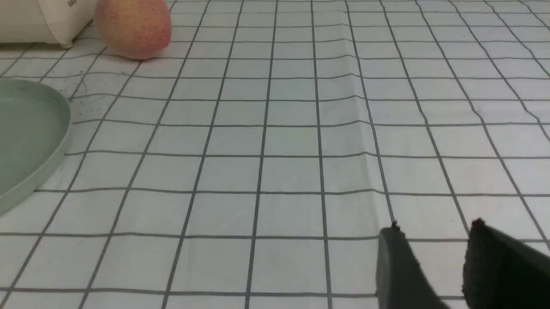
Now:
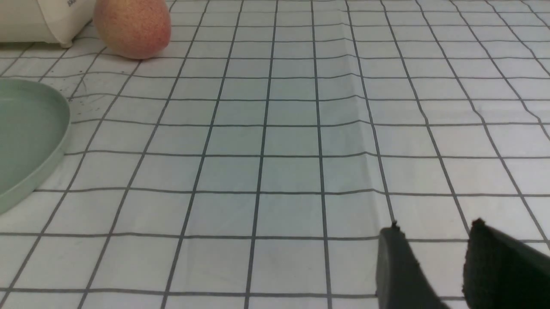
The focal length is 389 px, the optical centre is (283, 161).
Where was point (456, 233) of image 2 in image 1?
[456, 233]
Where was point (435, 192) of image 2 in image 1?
[435, 192]
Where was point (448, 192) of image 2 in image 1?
[448, 192]
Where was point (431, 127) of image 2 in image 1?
[431, 127]
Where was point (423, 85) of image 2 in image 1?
[422, 85]
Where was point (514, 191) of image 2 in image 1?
[514, 191]
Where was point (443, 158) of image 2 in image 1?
[443, 158]
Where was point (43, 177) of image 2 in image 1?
[44, 178]
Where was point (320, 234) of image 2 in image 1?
[320, 234]
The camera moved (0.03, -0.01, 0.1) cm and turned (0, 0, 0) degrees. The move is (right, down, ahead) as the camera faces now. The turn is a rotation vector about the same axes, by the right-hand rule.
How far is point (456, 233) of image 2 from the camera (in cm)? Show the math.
Match in image 1: (456, 233)
Lens distortion: small
Without the rotation = (456, 233) rotated by (0, 0, 0) degrees = (456, 233)
Parallax in x = 456 - 456 = 0 px, too small to triangulate
Estimated depth ~ 25.2 cm
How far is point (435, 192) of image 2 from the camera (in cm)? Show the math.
Match in image 1: (435, 192)
Lens distortion: small
Without the rotation = (435, 192) rotated by (0, 0, 0) degrees = (435, 192)
Parallax in x = 435 - 435 = 0 px, too small to triangulate
Estimated depth ~ 27.9 cm
